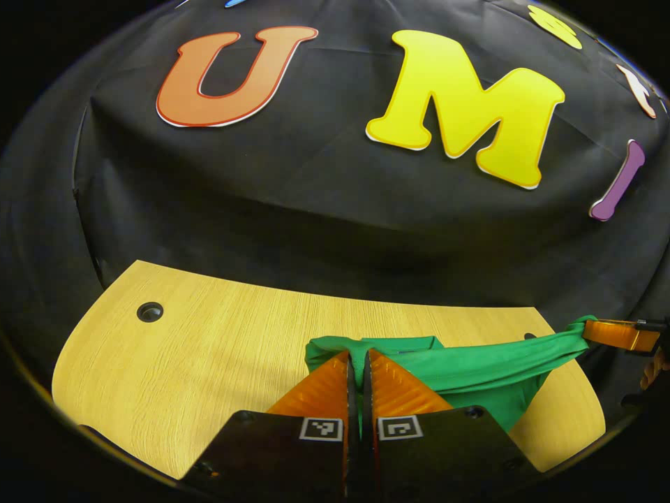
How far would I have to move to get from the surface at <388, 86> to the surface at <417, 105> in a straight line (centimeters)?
around 4.8 cm

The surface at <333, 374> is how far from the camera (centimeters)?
around 10.8 cm

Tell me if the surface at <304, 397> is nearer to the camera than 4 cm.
no

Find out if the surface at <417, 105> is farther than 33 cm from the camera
no

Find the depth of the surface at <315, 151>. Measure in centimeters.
around 26.1 cm

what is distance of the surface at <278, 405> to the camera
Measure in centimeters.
around 7.8 cm

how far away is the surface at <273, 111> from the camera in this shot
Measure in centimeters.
around 22.6 cm

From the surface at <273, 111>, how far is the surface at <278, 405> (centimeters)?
around 32.3 cm

